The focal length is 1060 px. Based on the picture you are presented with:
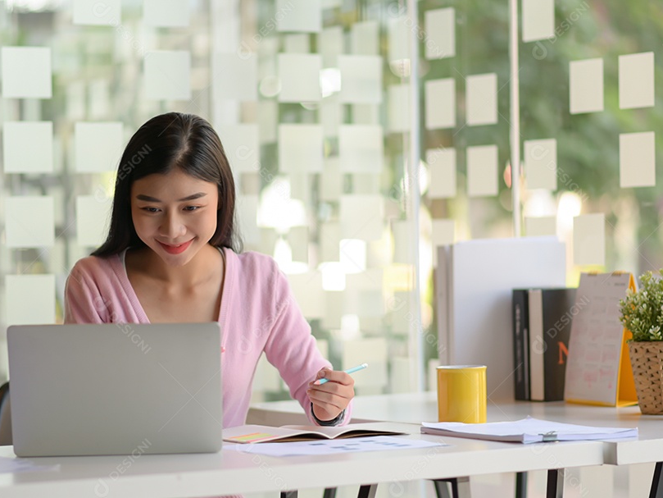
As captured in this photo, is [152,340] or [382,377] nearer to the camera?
[152,340]

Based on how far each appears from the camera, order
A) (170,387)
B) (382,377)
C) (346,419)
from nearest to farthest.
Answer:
(170,387) → (346,419) → (382,377)

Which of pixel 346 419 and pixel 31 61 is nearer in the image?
pixel 346 419

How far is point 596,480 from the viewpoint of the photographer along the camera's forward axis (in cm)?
303

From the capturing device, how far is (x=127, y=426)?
1.45m

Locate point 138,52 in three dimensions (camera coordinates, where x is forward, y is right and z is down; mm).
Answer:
(3359, -610, -621)

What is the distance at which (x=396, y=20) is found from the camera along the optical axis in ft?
12.7

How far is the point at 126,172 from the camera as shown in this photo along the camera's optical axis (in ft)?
6.55

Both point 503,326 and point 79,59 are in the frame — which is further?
point 79,59

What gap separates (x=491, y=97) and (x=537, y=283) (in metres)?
1.10

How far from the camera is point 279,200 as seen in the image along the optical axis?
3625mm

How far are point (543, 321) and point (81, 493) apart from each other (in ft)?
4.90

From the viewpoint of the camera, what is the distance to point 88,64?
3.28m

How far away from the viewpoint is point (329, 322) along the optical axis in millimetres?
3723

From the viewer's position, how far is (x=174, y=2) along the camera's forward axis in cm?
342

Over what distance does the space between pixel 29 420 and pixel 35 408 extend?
0.02m

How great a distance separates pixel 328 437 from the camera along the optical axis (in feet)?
5.34

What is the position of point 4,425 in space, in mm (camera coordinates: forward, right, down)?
(2233, -688, 371)

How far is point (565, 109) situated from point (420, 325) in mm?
1038

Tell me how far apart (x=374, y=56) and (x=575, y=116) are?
894mm

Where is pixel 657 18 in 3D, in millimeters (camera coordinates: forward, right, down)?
(2943, 910, -642)

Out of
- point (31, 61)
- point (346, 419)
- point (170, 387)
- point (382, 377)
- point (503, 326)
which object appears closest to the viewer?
point (170, 387)

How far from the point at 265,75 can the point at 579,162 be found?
3.60ft
